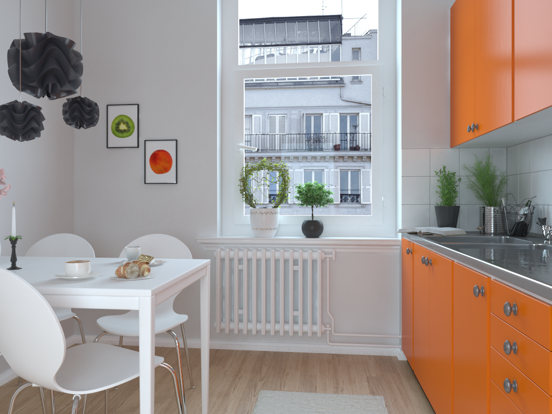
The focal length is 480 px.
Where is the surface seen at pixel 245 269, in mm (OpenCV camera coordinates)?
(-111, 465, 3289)

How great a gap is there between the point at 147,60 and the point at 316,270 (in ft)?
6.45

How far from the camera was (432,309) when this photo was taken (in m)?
2.29

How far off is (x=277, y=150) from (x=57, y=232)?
1.68 metres

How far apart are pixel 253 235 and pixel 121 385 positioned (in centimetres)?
137

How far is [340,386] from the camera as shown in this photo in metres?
2.74

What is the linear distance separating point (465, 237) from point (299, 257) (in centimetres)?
106

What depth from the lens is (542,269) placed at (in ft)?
4.48

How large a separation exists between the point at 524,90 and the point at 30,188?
2815 mm

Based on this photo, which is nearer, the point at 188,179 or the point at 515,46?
the point at 515,46

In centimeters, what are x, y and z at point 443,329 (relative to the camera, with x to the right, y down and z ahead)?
(79, 56, 208)

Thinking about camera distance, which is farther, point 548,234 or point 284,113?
point 284,113

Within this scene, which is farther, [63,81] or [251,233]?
[251,233]

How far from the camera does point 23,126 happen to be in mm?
1829

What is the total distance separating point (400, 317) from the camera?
3255 millimetres

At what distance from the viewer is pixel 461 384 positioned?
1813 mm

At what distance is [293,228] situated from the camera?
140 inches

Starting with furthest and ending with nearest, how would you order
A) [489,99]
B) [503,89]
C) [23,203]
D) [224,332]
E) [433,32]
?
[224,332] → [433,32] → [23,203] → [489,99] → [503,89]

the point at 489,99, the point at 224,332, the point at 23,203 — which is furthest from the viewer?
the point at 224,332

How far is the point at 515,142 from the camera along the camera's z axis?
2.87m

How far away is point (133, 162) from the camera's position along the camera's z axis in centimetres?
353

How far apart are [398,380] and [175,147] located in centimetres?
215

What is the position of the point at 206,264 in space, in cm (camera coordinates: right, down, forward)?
(-27, 30, 230)
